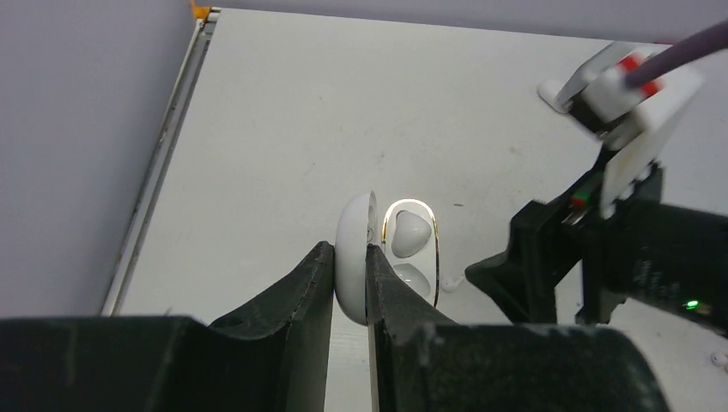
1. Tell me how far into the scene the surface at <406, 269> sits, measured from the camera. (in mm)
The depth is 148 mm.
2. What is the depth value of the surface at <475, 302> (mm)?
I'd estimate 439 mm.
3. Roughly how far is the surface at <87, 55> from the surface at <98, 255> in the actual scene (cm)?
My estimate is 23.1 cm.
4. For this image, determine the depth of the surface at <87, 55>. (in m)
Depth: 0.412 m.
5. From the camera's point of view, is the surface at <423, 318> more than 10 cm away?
No.
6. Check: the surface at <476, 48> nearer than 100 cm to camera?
Yes.
